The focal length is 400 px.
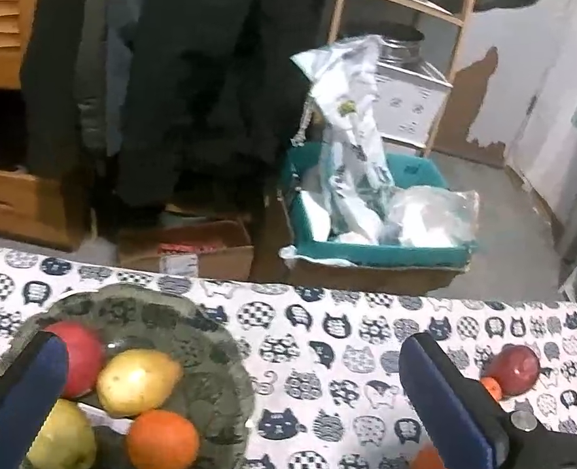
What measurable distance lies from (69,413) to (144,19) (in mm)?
487

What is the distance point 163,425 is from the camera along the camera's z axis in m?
0.30

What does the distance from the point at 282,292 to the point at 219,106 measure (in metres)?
0.36

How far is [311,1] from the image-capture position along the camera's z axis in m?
0.61

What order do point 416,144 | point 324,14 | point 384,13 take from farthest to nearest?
point 384,13
point 416,144
point 324,14

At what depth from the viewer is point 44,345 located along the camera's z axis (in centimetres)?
8.5

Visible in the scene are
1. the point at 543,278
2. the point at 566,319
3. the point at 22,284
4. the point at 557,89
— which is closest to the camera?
the point at 22,284

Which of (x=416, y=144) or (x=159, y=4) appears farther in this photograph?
(x=416, y=144)

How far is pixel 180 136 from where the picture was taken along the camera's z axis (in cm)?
60.3

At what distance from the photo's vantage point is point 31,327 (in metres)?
0.34

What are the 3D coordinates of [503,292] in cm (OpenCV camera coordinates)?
(73.6, 20.0, 121.9)

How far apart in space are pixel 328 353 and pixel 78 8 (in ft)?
1.91

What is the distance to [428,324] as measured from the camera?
50.7 centimetres

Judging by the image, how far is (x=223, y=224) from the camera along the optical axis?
0.90 metres

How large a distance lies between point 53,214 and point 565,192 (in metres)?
2.04

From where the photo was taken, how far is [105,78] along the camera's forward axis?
1.709 ft

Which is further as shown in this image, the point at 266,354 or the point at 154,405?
the point at 266,354

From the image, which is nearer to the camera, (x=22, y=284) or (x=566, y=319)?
(x=22, y=284)

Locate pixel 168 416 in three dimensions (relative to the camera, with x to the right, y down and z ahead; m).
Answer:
(-0.098, 0.157, 0.307)

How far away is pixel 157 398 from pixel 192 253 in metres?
0.48

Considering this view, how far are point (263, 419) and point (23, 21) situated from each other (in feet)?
2.33

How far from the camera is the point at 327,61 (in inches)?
21.59

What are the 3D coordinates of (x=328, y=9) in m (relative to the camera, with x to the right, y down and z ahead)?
(0.095, -0.462, 0.739)
